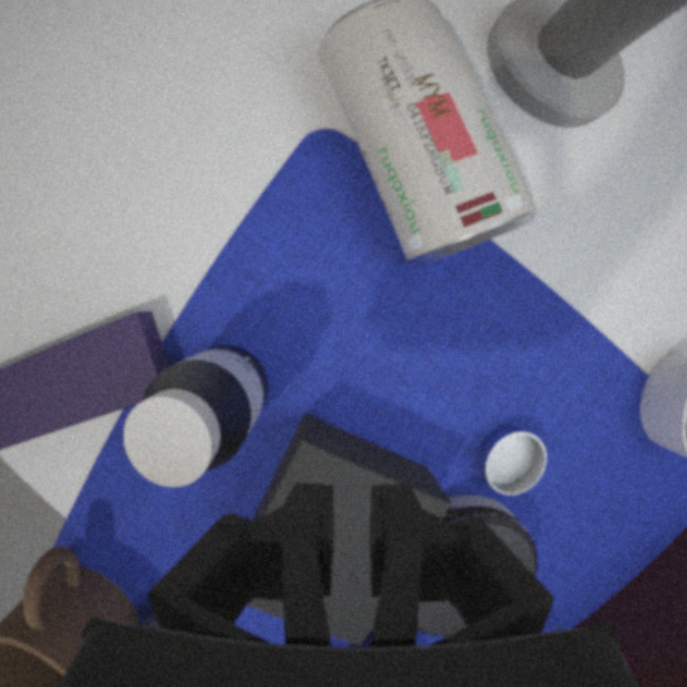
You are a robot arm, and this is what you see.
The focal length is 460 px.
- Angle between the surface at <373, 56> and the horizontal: 32 degrees
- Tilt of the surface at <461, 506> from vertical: 0 degrees
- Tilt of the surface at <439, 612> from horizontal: 0 degrees
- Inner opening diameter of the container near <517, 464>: 3cm
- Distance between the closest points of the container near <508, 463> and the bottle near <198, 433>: 12cm
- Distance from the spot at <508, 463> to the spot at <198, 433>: 18cm
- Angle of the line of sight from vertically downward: 6 degrees
